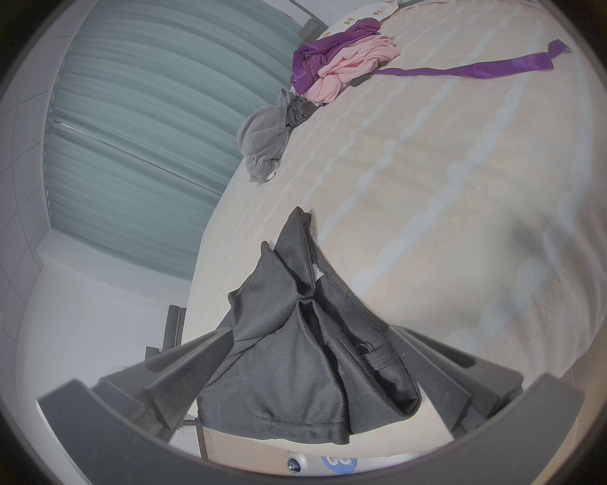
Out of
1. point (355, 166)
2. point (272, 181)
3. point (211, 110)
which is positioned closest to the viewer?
point (355, 166)

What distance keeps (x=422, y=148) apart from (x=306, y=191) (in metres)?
0.163

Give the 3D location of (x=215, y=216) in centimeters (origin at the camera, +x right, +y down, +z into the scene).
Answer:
(-61.2, -18.0, 110.5)

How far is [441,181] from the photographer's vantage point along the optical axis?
10.2 centimetres

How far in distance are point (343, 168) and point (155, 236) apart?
237.6 cm

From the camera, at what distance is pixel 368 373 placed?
8.6 cm

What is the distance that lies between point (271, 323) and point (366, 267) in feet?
0.389

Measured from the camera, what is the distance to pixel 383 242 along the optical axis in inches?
5.04

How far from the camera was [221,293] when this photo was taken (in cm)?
41.4

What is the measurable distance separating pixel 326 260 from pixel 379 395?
4.87 inches

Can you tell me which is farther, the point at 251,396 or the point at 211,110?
the point at 211,110

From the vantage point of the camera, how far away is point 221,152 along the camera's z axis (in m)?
1.359

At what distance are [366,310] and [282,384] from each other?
0.364ft

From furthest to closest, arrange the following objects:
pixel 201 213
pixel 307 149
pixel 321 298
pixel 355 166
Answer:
1. pixel 201 213
2. pixel 307 149
3. pixel 355 166
4. pixel 321 298

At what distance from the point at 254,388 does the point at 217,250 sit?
0.545 m

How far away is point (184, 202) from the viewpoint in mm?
1554

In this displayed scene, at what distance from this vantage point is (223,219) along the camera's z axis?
0.765 metres

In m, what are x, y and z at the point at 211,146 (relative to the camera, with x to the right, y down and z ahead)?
(-0.817, -0.858, 1.293)

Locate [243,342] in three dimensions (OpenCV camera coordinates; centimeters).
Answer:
(-8.6, 14.3, 21.6)

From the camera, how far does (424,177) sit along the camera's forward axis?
114mm

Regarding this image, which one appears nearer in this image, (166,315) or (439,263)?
(439,263)

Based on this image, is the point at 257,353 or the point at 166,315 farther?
the point at 166,315

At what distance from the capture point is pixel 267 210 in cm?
34.6
